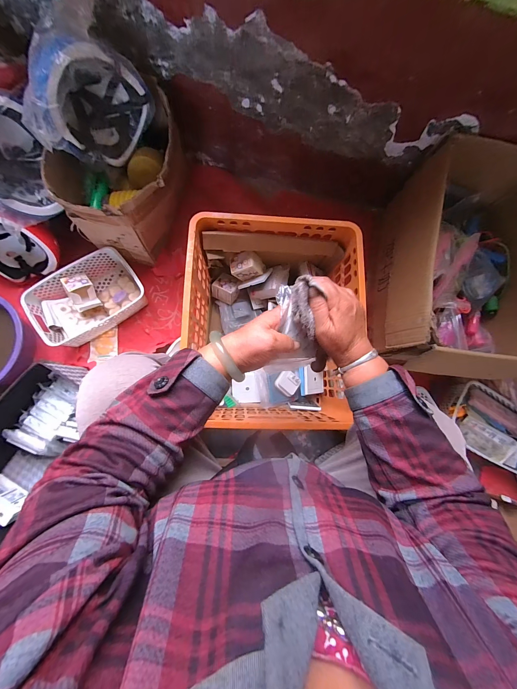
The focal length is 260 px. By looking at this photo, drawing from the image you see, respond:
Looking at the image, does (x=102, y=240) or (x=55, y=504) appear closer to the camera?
(x=55, y=504)

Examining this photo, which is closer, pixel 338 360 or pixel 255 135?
pixel 338 360

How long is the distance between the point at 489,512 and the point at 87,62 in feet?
3.12

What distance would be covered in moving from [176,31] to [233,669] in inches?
37.12

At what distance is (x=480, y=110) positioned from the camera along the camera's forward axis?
0.61m

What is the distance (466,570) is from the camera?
0.22 m

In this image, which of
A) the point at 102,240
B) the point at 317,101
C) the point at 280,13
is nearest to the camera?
the point at 280,13

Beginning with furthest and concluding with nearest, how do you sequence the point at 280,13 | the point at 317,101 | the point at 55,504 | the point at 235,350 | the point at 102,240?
the point at 102,240
the point at 317,101
the point at 280,13
the point at 235,350
the point at 55,504

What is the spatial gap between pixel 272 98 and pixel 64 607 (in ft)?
3.07

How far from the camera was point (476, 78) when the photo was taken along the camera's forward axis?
21.82 inches

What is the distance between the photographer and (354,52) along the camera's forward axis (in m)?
0.55

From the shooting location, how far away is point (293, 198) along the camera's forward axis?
3.074 feet

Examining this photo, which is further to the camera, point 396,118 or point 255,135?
point 255,135

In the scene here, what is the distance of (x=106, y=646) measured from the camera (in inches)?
5.74

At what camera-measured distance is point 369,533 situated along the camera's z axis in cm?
23.2

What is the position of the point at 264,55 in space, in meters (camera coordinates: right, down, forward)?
(0.013, -0.640, 0.573)

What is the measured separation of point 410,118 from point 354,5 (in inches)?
10.45

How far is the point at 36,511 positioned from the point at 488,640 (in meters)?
0.34

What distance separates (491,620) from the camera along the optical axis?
176 mm

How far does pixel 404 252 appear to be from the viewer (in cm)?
68.4

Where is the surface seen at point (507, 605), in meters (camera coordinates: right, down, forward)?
(0.180, 0.189, 0.188)

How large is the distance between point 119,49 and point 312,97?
464 millimetres

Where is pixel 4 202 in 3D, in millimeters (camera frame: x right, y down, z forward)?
(-592, -332, 604)
